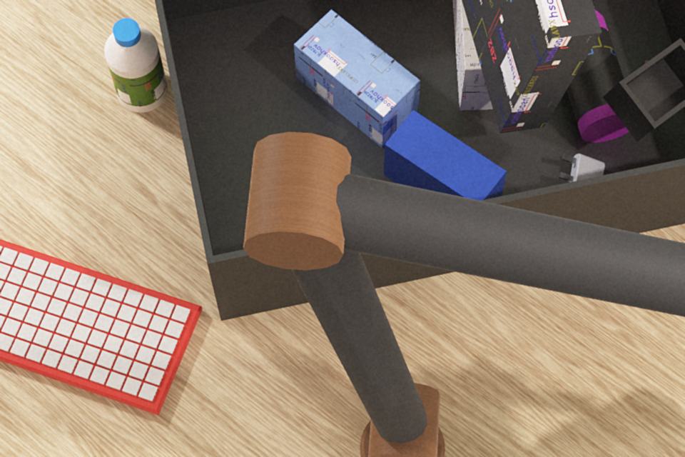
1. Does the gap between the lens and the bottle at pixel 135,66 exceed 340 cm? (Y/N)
N
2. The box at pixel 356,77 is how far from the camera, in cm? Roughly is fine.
175 cm
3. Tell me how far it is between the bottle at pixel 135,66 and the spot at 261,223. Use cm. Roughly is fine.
74 cm
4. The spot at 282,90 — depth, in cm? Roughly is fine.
184 cm
